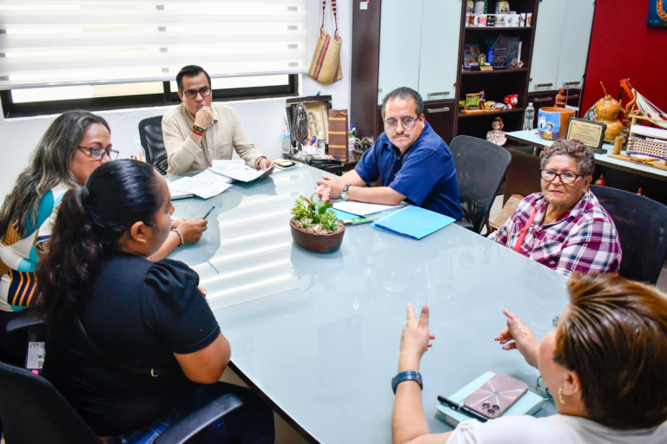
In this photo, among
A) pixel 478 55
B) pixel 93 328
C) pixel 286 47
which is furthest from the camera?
pixel 478 55

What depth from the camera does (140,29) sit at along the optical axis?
10.6 ft

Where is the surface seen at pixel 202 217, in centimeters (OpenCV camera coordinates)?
(-54, -2, 207)

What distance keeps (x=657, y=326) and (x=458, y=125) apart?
14.6ft

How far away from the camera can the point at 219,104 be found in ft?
10.5

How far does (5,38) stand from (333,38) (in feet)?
7.07

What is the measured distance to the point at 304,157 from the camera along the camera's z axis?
384cm

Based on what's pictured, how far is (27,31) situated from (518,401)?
10.5 feet

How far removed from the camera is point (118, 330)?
108 cm

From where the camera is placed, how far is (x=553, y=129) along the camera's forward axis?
3.47m

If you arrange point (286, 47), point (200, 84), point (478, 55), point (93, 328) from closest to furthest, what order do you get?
point (93, 328) → point (200, 84) → point (286, 47) → point (478, 55)

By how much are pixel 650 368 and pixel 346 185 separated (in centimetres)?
178

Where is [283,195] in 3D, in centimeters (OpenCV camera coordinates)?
(-25, -13, 249)

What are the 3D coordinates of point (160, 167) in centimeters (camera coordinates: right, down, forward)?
(-105, -33, 306)

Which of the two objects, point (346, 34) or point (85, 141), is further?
point (346, 34)

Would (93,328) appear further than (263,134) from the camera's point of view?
No

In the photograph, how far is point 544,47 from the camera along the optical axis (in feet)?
15.5

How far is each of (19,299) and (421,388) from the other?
132cm

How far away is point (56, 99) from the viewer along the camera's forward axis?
126 inches

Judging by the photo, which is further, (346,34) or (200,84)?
(346,34)

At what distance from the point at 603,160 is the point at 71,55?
3290 millimetres

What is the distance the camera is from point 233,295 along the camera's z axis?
1563 millimetres

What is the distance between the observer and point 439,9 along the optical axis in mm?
3941
